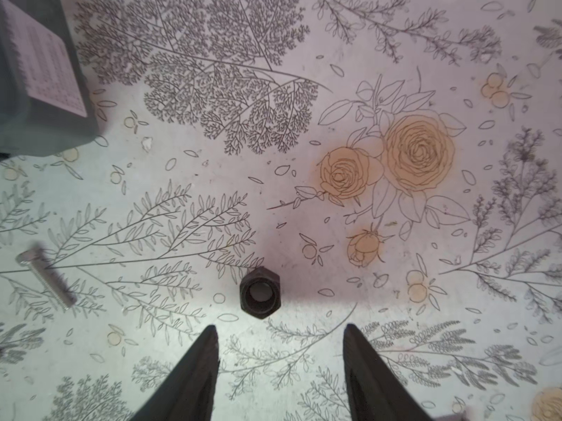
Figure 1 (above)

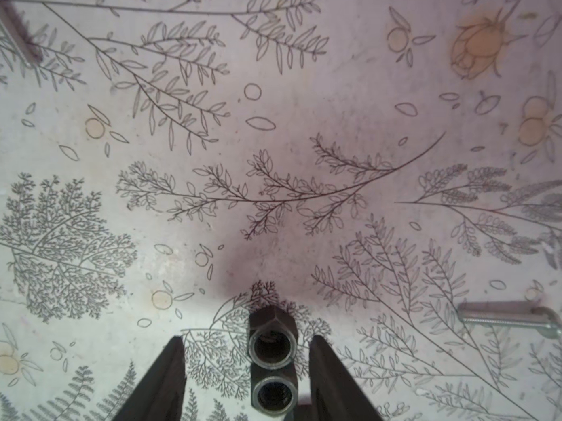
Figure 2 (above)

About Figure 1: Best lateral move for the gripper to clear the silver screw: right.
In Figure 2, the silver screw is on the right.
